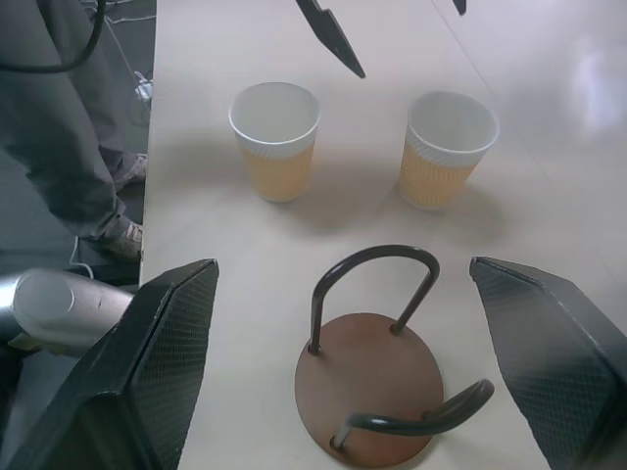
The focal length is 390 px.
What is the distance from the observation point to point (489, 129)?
306 mm

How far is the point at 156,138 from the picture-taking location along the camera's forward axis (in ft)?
1.320

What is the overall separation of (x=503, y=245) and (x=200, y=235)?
0.267 m

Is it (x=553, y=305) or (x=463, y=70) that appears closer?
(x=553, y=305)

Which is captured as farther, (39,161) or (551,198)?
(39,161)

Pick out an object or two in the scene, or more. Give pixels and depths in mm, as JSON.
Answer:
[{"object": "holder", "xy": [373, 372], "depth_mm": 270}]

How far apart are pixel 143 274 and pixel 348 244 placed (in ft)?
0.568

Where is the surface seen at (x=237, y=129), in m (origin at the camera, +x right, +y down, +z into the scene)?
(-0.056, -0.083, 0.303)

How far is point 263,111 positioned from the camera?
1.060 feet

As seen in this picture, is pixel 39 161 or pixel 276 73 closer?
pixel 276 73

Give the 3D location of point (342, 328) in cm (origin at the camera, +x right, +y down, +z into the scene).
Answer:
(2.5, 6.9, 28.6)

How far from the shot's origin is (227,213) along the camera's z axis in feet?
1.154

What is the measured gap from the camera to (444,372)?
0.912 ft

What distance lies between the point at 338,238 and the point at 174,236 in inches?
5.64

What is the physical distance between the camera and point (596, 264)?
33.0 centimetres

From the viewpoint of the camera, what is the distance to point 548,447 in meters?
0.072

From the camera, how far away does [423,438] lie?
247mm

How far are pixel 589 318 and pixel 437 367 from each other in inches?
8.82
